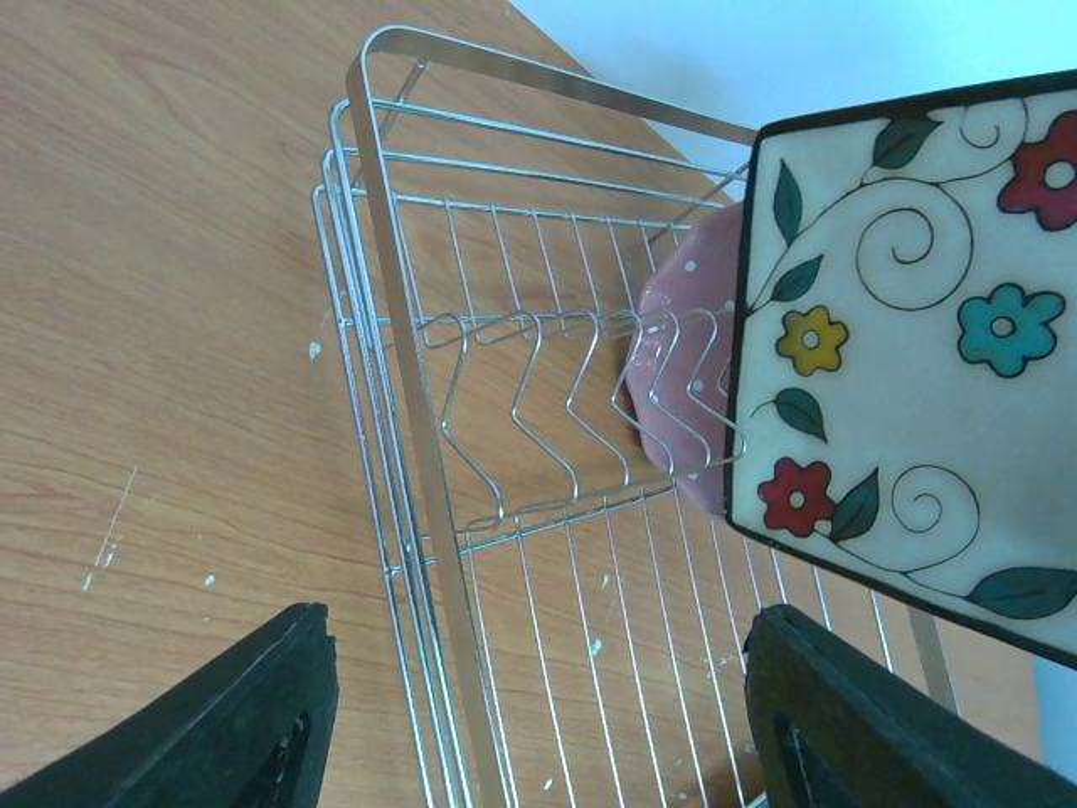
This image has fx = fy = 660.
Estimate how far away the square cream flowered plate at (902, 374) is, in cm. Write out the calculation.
Physical size ~ 21.2 cm
Edges: (901, 100), (901, 598)
Size in pixels = 598 - 100 = 498 px
Distance = focal length * physical size / size in pixels = 660 * 21.2 / 498 = 28.1 cm
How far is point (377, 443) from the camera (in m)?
0.312
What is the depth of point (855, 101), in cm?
44.2
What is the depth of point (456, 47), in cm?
23.9
